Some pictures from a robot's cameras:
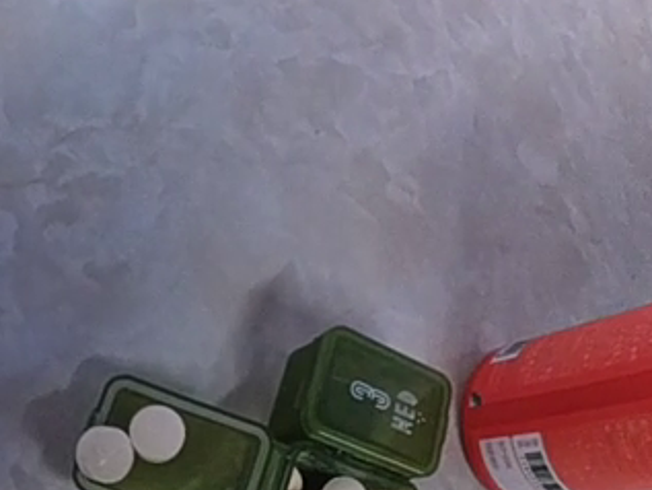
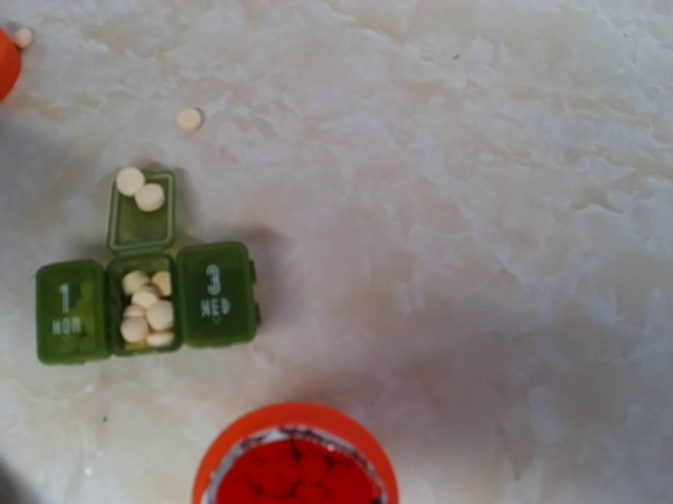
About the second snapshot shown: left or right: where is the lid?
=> Left
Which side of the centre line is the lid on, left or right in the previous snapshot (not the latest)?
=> Left
